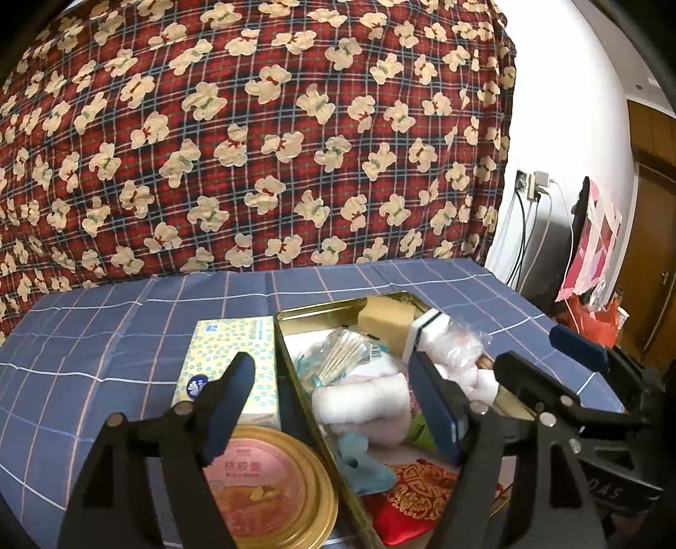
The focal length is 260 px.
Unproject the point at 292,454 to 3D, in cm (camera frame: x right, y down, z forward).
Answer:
(-2.6, 11.2, 14.8)

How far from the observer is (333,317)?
0.34 m

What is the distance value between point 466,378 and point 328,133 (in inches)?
17.48

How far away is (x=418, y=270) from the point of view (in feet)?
1.86

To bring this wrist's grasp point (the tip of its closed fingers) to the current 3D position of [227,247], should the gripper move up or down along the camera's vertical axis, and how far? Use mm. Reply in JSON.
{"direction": "up", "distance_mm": 115}

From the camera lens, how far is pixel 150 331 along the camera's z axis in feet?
1.02

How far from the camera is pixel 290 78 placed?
0.33 m

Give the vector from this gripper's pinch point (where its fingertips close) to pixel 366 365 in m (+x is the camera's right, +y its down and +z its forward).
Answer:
(0.041, 0.054, 0.159)

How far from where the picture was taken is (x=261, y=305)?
40.3 cm

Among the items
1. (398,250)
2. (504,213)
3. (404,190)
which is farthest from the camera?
(504,213)

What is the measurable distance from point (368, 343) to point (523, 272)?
0.77 m

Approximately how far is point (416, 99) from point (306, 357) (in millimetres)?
546

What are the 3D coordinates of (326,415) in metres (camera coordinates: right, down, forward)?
(-0.003, 0.100, 0.187)

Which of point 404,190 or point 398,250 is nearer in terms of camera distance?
point 404,190

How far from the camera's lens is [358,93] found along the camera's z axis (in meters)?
0.39

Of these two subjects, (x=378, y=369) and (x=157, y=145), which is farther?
(x=157, y=145)

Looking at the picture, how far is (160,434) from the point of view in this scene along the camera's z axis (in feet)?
0.20

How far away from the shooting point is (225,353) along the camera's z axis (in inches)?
8.91

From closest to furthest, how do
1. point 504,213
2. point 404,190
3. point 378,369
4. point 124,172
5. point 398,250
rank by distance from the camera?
point 378,369 < point 124,172 < point 404,190 < point 398,250 < point 504,213

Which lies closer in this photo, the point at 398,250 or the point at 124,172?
the point at 124,172

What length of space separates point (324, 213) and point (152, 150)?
35.6 cm

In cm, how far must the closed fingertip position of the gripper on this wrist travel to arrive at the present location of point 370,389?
8.3

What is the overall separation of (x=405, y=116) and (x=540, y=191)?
0.60 metres

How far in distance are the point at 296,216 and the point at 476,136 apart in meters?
0.51

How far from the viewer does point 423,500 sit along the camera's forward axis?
11.8 centimetres

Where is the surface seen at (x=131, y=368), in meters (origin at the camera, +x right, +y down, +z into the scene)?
(-0.254, 0.102, 0.245)

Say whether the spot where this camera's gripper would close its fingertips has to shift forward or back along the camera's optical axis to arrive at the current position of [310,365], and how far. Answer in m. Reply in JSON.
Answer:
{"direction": "forward", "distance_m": 0.117}
